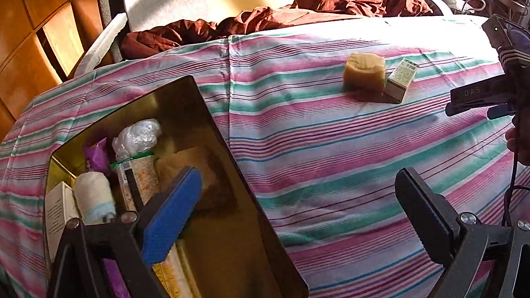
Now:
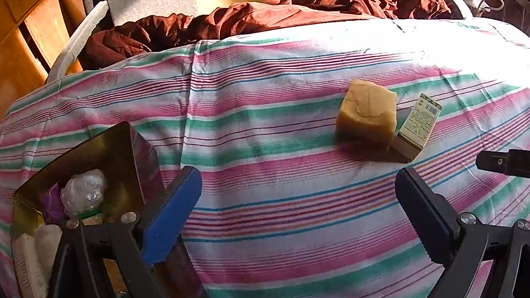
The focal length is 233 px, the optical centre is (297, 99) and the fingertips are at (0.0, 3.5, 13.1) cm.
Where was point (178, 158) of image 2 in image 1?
[227, 107]
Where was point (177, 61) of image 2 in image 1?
[215, 48]
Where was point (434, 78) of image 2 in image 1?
[415, 54]
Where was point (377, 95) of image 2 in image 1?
[370, 57]
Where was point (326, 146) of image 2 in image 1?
[338, 93]
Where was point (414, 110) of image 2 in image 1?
[398, 67]
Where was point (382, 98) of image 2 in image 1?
[374, 58]
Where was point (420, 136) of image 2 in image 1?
[403, 81]
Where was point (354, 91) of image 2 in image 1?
[354, 57]
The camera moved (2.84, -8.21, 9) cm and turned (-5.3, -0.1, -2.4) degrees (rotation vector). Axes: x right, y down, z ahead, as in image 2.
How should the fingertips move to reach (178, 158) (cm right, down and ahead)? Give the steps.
Match in image 1: (227, 107)
Lens distortion: too large to triangulate
Depth ≈ 21.3 cm
Right of the camera ≈ -12.3 cm
Down from the camera ≈ 6.0 cm
Offset = (right, down, depth) − fingertips = (-12.3, 6.0, 21.3) − (0.0, 3.5, 13.1) = (-12.3, 2.5, 8.2) cm
Between the fingers? no
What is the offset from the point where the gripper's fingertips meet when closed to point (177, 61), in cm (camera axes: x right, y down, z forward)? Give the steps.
Match in image 1: (215, 48)
Lens distortion: large, but it has little effect on this depth
Without the rotation = (215, 48) rotated by (5.3, 0.1, 2.4) degrees = (216, 21)
Disparity in y = 21 − 61 = -40 px
Pixels from centre = 21 − 99 = -78 px
Depth = (focal length × move down − pixels from centre × move ahead) ÷ disparity = (233 × (-8.21) − (-78) × 9) ÷ (-40) = (-1912.93 − (-702)) ÷ (-40) = -1210.93 ÷ (-40) = 30.3 cm
Right of the camera ≈ -17.5 cm
Down from the camera ≈ -5.6 cm
Offset = (right, down, depth) − fingertips = (-17.5, -5.6, 30.3) − (0.0, 3.5, 13.1) = (-17.5, -9.1, 17.2) cm
Between the fingers? no
